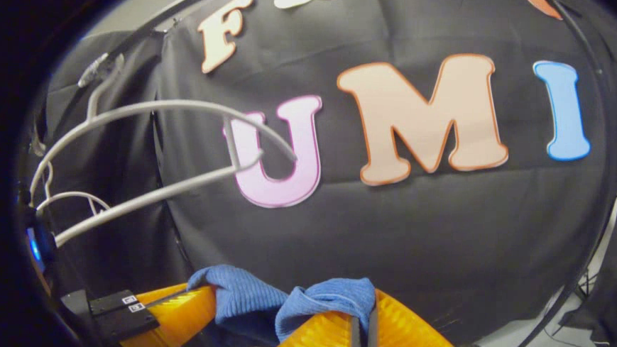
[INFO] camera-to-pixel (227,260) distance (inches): 26.9
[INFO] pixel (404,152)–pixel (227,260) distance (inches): 25.9
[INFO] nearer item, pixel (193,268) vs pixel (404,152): pixel (404,152)
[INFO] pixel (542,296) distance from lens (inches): 12.7
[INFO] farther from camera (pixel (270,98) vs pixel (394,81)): pixel (270,98)
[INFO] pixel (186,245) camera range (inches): 28.8
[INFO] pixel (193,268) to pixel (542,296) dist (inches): 51.0
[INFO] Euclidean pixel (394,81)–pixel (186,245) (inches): 34.7
